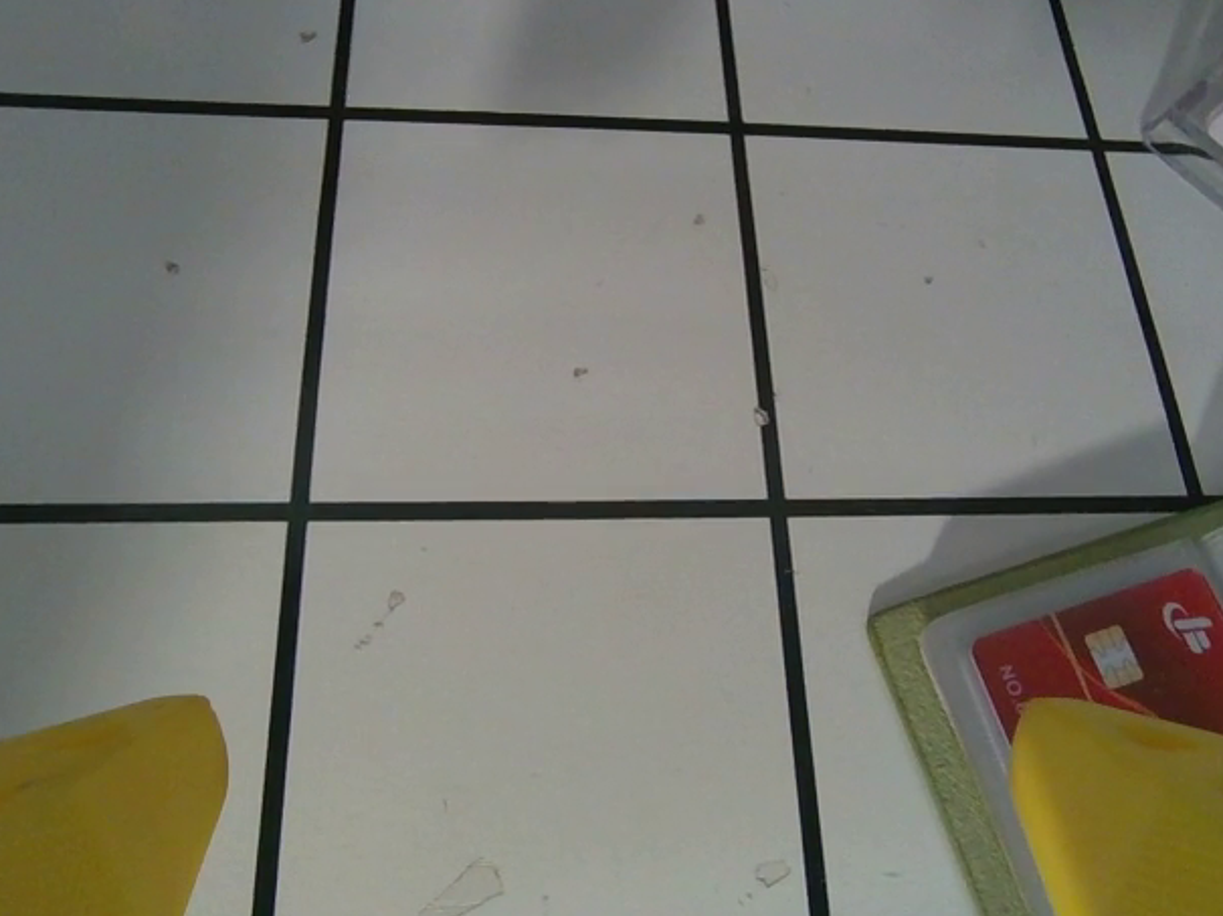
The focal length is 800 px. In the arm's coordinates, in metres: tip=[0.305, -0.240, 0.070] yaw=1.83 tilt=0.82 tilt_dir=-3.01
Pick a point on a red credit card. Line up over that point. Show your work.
Red credit card: pixel (1155, 650)
Going straight down, the gripper lands at: (570, 740)
Gap right in the image ≈ 0.115 m
Gap up in the image ≈ 0.017 m
Image right, in the arm's axes = (cos(yaw), sin(yaw)) = (cos(1.83), sin(1.83)) = (-0.256, 0.967)
Image up, in the arm's axes = (-sin(yaw), cos(yaw)) = (-0.967, -0.256)
Move = gap right · image right + gap up · image up = 0.115 · (-0.256, 0.967) + 0.017 · (-0.967, -0.256) = (-0.046, 0.107) m
Target = tip + move = (0.305, -0.240) + (-0.046, 0.107) = (0.259, -0.133) m
Length of the move = √((-0.046)² + 0.107²) = 0.116 m
Lined up to begin with (within 0.02 m)? 0.116 ≥ 0.02, so no
